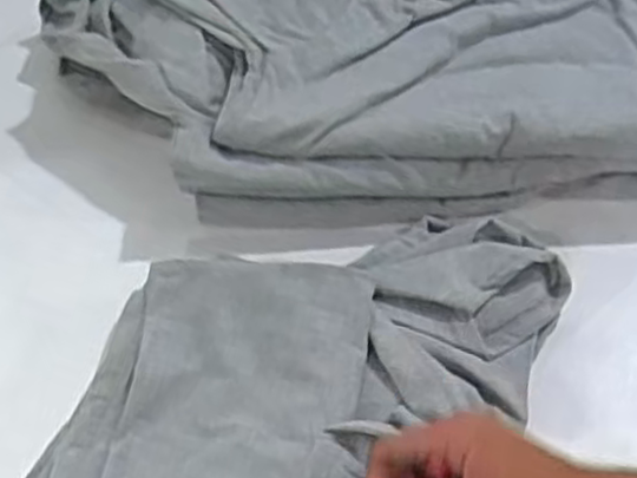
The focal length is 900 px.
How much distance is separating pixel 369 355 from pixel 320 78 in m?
0.277

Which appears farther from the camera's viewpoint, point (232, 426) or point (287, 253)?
point (287, 253)

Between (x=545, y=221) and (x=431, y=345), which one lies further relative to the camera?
(x=545, y=221)

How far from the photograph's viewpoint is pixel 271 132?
0.760 meters

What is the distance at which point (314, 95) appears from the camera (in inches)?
30.97

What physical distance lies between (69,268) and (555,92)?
17.56 inches

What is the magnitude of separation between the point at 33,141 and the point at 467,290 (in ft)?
1.472

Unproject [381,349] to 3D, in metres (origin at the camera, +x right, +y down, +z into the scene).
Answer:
(0.047, 0.081, 0.653)

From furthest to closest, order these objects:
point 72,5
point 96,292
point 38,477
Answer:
point 72,5
point 96,292
point 38,477

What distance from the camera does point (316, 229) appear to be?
31.53 inches

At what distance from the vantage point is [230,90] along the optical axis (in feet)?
2.639

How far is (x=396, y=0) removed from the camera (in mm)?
851

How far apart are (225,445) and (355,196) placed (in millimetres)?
264

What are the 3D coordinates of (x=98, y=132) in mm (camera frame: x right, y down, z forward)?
(-206, -99, 883)

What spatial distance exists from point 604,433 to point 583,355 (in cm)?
6.7

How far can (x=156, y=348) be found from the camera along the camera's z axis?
0.658 metres

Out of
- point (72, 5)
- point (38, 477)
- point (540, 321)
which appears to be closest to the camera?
point (38, 477)

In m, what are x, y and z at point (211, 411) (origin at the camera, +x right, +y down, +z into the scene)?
(-0.073, 0.120, 0.628)

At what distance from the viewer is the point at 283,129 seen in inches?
29.90

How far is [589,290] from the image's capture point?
2.427 feet

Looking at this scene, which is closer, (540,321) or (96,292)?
(540,321)

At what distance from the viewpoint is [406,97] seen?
76.8cm

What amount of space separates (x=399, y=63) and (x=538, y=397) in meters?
0.322
